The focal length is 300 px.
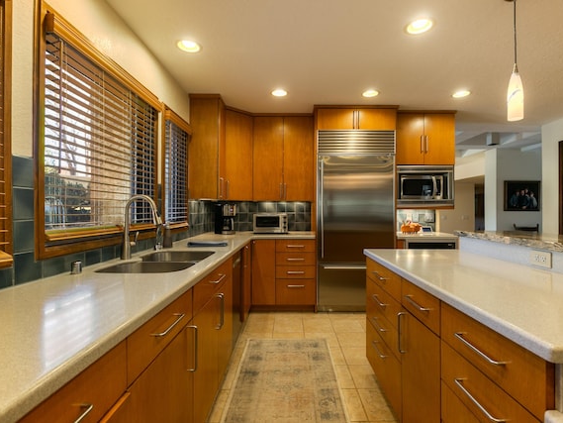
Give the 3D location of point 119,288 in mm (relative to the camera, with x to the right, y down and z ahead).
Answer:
(-607, 289, 1126)

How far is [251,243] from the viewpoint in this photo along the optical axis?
11.1ft

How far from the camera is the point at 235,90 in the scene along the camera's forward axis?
304cm

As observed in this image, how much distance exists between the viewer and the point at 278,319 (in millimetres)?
3237

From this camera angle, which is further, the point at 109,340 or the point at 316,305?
the point at 316,305

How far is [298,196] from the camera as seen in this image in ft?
12.1

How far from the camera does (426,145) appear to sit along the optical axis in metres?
3.54

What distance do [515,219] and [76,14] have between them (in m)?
7.74

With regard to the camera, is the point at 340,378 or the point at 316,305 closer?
the point at 340,378

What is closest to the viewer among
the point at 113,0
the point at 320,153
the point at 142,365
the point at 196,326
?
the point at 142,365

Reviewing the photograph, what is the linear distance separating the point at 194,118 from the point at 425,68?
2292mm

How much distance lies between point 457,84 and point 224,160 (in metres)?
2.51

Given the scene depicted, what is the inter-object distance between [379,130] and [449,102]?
2.69ft

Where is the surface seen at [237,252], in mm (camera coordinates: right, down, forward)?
(-389, 365, 2671)

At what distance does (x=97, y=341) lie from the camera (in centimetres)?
67

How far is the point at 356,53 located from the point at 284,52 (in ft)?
1.84

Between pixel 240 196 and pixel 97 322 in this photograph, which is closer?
pixel 97 322

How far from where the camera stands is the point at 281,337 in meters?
2.76

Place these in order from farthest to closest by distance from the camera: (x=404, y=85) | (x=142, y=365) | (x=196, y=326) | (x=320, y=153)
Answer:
(x=320, y=153), (x=404, y=85), (x=196, y=326), (x=142, y=365)

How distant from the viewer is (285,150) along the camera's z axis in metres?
3.70

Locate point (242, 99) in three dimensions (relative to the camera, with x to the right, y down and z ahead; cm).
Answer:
(-42, -123, 327)

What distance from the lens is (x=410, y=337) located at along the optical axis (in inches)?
53.3

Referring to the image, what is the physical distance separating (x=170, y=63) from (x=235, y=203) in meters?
1.95
